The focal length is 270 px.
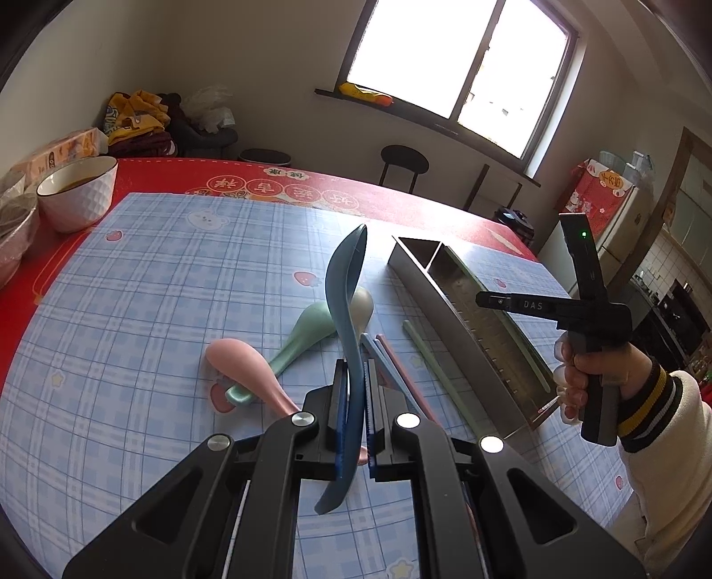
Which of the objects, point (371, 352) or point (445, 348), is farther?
point (445, 348)

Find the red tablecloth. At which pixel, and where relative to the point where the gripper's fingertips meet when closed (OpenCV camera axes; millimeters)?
[312, 183], offset (-86, -268, 401)

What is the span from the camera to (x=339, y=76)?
37.91 inches

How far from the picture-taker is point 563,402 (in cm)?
20.3

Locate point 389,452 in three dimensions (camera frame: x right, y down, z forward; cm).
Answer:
(1.0, 4.6, 7.1)

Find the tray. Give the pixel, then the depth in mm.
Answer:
(445,321), 282 mm

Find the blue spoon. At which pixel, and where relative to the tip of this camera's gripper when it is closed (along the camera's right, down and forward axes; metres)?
(345, 290), offset (-0.004, -0.037, -0.005)

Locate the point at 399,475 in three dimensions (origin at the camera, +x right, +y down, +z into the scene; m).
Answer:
(0.013, 0.053, 0.068)

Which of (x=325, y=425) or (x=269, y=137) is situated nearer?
(x=325, y=425)

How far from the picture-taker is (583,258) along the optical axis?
6.76 inches

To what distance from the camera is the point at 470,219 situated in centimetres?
68.6

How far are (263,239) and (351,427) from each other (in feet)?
0.942

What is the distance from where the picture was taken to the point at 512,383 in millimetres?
270

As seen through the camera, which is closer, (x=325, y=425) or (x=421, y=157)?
(x=325, y=425)

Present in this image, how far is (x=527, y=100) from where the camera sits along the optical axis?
3.923 ft

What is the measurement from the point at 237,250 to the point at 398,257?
0.203m

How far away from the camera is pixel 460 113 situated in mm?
1243

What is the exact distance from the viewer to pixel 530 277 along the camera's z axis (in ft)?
1.755

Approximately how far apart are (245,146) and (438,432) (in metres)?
1.353

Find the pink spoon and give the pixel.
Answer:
(240,361)

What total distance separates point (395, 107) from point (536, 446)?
1388 mm

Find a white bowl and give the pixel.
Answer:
(78, 196)
